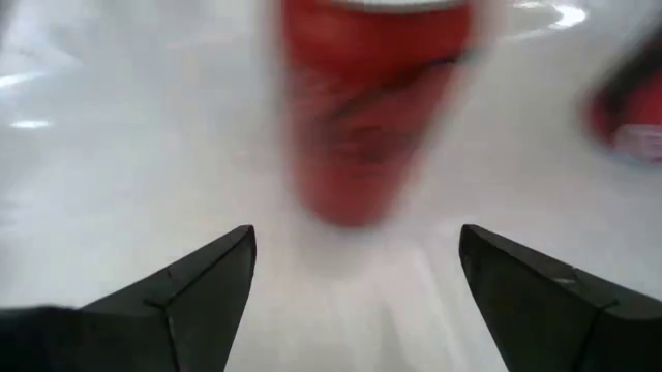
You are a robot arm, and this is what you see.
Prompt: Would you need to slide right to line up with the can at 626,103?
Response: Yes.

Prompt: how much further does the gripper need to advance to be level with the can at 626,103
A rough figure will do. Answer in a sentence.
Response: Depth-wise, along the approach, the can at 626,103 lies in front of the fingers by 0.11 m.

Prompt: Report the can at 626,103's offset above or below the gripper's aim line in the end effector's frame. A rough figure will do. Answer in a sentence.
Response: The end-effector-frame vertical offset from the gripper line to the can at 626,103 comes out to 0.03 m up.

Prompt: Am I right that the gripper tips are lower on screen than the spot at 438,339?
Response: No.

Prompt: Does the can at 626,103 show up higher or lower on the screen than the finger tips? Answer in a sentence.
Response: In the photo, the can at 626,103 appears higher than the finger tips.

